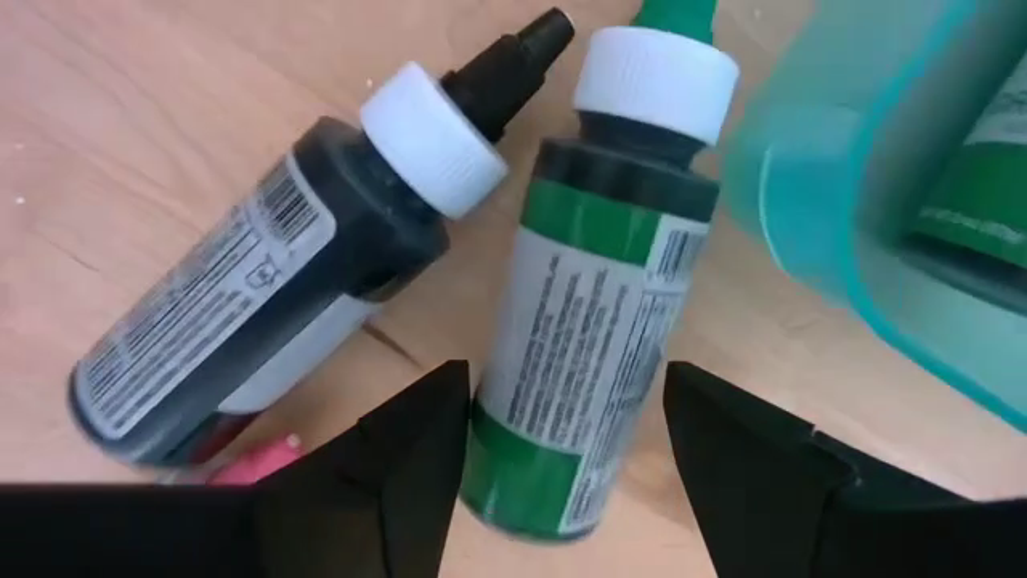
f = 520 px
If I'm looking through this camera, how far away is the black bottle near x=275, y=305? If something is missing from the image, reply 'None'.
Answer: I'd say 0.095 meters.
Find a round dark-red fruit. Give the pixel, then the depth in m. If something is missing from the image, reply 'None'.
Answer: None
How much is the width of the green bottle near x=594, y=336? If something is missing from the image, reply 'None'.
Answer: Close to 0.031 meters.
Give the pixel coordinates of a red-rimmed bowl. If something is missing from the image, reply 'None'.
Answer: None
